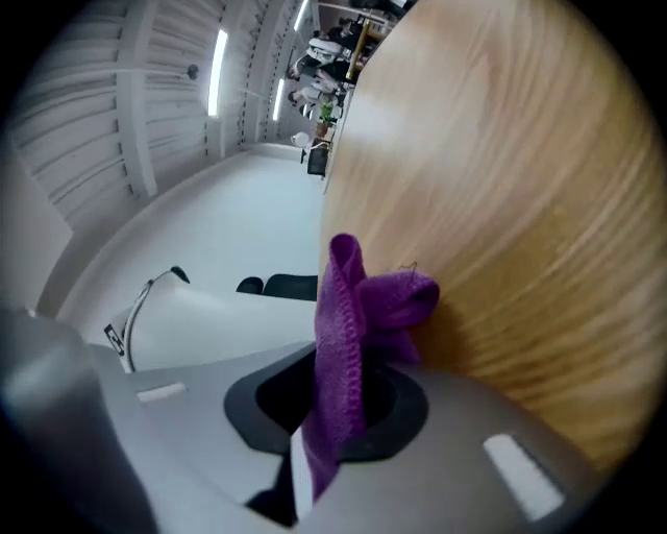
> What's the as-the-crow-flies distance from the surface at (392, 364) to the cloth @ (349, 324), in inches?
About 1.2in apart.
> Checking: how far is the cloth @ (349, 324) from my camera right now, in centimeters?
The cloth @ (349, 324) sits about 7.2cm away.
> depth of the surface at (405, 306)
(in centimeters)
About 8.7cm from the camera.
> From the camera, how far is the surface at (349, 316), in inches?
I'd estimate 2.9in.
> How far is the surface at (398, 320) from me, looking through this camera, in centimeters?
The surface at (398, 320) sits about 8.8cm away.
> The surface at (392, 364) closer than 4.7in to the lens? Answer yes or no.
yes
